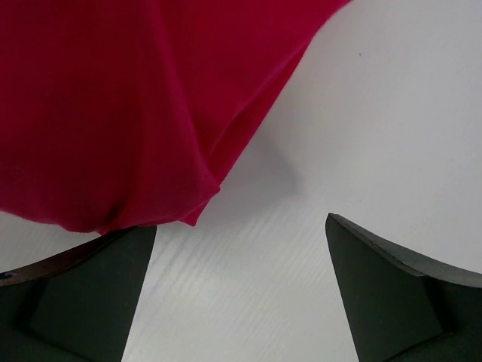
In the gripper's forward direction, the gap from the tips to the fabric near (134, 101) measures 1.0 in.
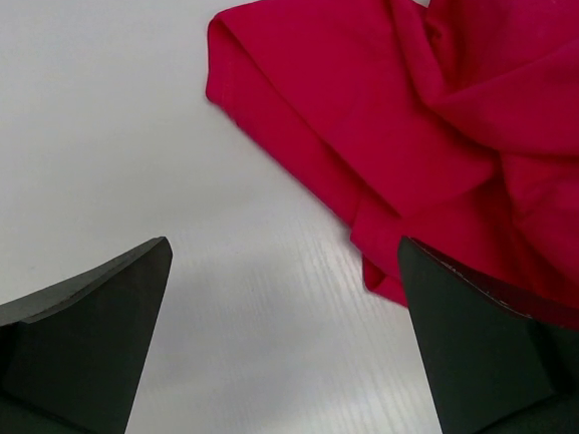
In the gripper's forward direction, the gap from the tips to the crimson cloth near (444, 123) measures 4.9 in.
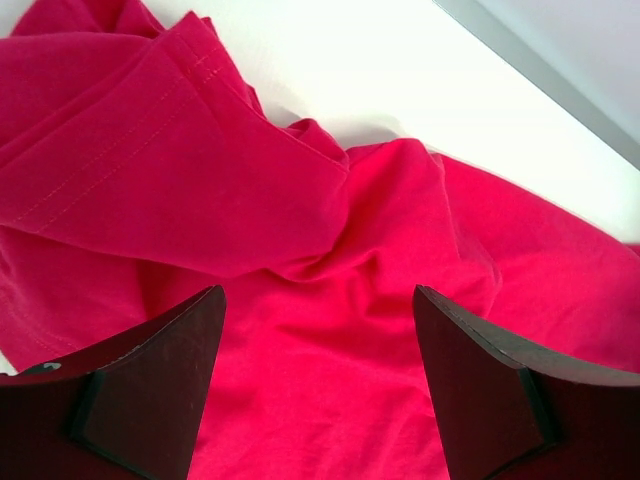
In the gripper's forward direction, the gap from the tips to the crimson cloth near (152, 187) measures 1.4 in.
